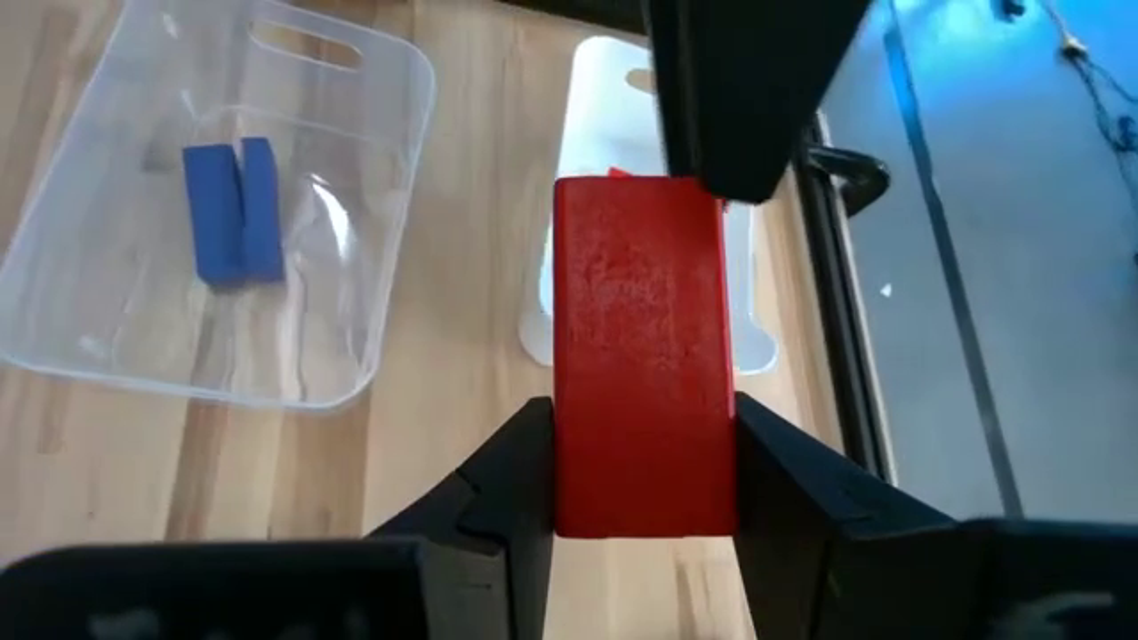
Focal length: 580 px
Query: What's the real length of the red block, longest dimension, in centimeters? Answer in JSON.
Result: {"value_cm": 6.0}
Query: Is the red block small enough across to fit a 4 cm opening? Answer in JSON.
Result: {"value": true}
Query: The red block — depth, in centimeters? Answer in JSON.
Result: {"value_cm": 9.5}
